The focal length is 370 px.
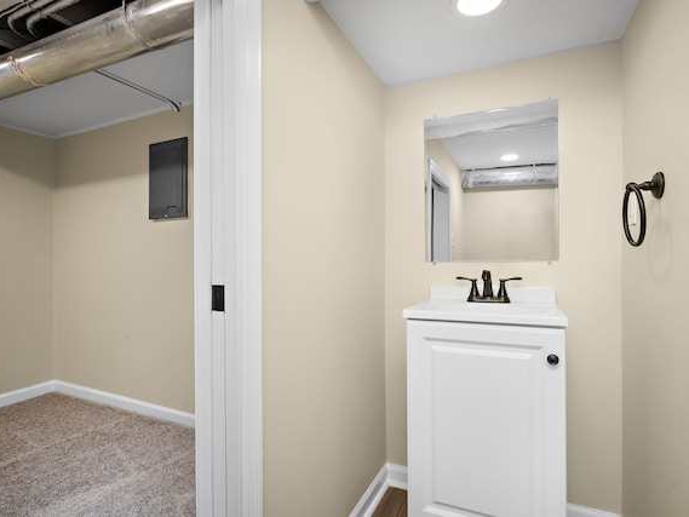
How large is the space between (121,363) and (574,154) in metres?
3.31

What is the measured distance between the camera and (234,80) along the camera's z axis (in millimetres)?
1008

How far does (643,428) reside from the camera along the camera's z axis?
1.33 metres

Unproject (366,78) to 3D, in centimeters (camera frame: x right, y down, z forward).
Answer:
(11, -87, 180)

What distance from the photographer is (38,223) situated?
128 inches

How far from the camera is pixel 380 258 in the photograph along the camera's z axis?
1.98 metres

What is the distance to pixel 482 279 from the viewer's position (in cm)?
180

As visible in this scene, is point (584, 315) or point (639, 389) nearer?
point (639, 389)

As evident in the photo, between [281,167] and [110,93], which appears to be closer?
[281,167]

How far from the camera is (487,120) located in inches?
73.6

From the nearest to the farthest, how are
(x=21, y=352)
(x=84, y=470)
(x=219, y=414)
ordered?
(x=219, y=414) < (x=84, y=470) < (x=21, y=352)

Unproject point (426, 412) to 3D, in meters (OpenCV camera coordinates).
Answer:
(0.33, 0.62, 1.50)

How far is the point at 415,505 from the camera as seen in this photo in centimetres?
152

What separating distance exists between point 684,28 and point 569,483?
5.88 ft

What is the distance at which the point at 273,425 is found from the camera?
115cm

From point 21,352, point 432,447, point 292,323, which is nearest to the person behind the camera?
point 292,323

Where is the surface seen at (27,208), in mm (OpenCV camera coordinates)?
(-2635, -413, 3175)

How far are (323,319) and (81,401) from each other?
9.31 ft

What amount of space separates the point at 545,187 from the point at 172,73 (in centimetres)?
215

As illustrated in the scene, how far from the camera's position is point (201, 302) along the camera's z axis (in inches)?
41.5

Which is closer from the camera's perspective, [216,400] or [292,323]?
[216,400]

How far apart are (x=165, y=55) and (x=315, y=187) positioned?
1.32 meters

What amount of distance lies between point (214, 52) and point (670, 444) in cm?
176
